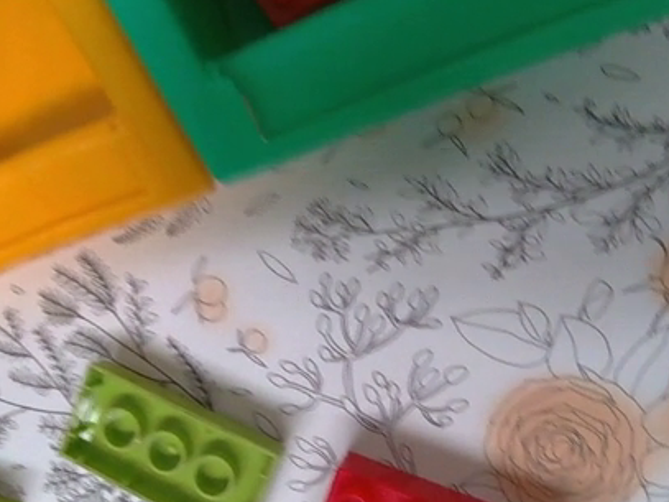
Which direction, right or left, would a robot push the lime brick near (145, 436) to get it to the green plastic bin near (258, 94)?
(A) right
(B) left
(A)
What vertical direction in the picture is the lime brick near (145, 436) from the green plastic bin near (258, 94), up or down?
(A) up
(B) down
(B)
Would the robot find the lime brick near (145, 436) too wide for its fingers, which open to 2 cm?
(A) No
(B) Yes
(B)
